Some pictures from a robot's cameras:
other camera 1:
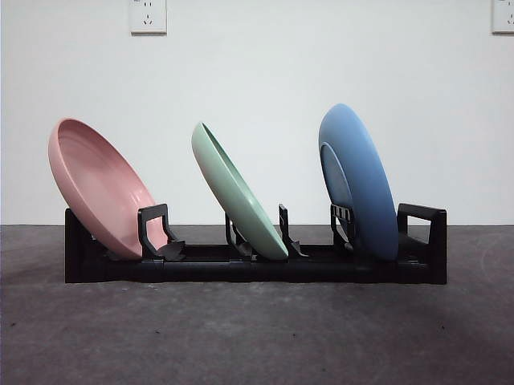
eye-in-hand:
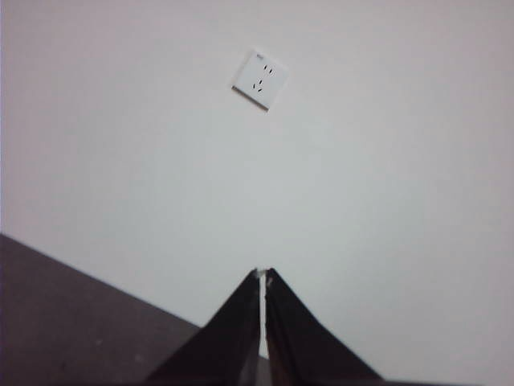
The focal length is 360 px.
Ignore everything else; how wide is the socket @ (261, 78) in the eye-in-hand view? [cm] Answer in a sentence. I'd estimate 9.0 cm.
